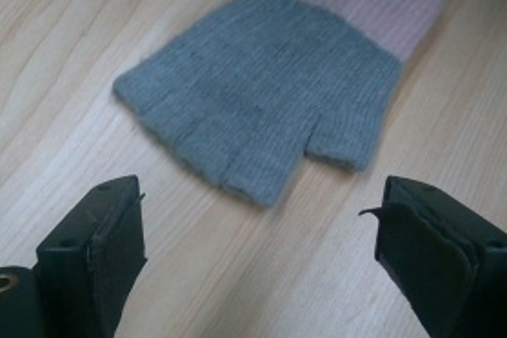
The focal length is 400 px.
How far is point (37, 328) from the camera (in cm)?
6.1
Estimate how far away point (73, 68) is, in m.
0.19
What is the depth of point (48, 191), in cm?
16.6
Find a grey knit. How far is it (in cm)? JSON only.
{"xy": [264, 88], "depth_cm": 18.3}
